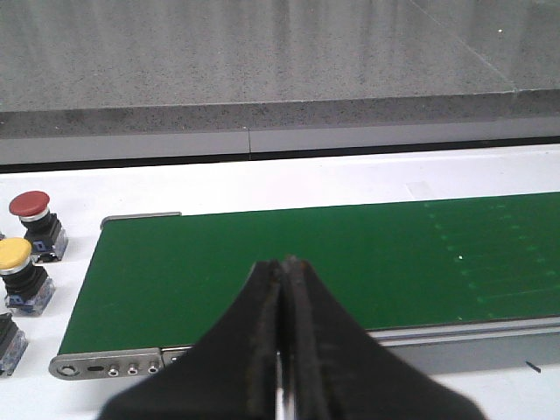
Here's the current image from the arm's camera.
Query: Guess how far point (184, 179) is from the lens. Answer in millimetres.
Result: 600 mm.
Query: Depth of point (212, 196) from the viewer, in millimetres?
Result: 572 mm.
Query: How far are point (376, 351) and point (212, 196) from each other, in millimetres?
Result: 511 mm.
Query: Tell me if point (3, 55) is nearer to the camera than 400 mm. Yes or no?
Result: No.
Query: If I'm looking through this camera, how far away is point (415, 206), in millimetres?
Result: 447 mm.
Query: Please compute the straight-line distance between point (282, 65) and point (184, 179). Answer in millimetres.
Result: 243 mm.
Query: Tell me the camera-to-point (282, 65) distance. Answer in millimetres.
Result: 681 mm.
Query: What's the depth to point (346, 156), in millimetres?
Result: 650 mm.
